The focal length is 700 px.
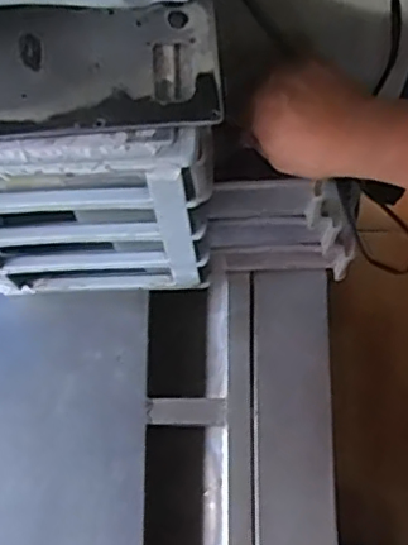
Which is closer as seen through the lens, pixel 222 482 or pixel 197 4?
pixel 197 4

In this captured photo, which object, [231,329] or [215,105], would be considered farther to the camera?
[231,329]

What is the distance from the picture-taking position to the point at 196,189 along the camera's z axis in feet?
1.76

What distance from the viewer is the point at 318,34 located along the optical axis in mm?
608

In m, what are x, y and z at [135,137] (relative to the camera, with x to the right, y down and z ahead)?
(-0.045, -0.090, 0.498)

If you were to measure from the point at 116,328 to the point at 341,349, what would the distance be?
2.238 ft

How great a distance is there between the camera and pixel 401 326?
129.9 centimetres

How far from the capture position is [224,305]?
0.75m

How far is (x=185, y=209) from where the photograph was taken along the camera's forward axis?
1.841 feet

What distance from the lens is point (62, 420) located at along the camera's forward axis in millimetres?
699

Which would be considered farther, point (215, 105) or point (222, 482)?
point (222, 482)

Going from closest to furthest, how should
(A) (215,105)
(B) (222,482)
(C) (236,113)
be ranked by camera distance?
(A) (215,105), (C) (236,113), (B) (222,482)

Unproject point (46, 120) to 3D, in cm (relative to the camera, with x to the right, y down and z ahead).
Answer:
(-10.6, -10.1, 50.5)

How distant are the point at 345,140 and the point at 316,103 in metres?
0.04

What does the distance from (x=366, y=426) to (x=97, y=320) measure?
0.75 m

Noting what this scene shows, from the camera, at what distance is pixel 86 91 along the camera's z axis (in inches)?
20.03

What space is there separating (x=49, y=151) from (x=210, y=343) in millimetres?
324

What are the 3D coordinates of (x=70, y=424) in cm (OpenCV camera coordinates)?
(-13.2, 15.1, 69.7)

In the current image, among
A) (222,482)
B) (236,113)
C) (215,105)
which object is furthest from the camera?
(222,482)

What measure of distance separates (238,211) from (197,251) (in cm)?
6.6

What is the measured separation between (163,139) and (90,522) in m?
0.38

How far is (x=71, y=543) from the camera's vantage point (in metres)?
0.66

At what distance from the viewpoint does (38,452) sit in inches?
27.04
